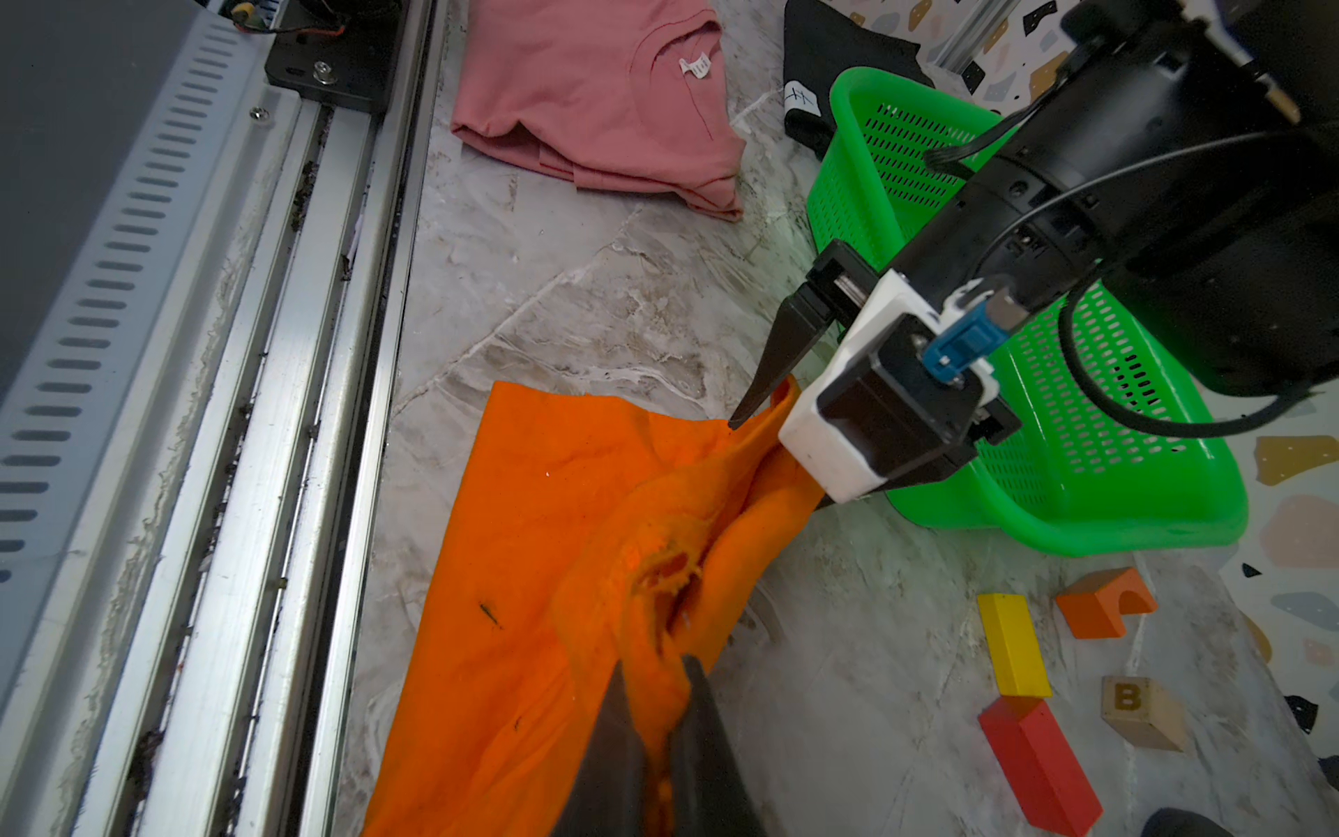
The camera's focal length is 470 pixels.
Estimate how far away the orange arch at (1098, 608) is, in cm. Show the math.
True size ≈ 6.6 cm
Endpoints: (1069, 626), (1144, 582)
Size in the image = √((1144 − 1069)² + (626 − 582)²) = 87 px
Distance from the camera = focal length × true size / size in the image = 470 × 6.6 / 87 = 35.7 cm
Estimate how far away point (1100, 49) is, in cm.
16.7
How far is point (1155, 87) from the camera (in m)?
0.15
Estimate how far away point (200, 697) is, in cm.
18.8
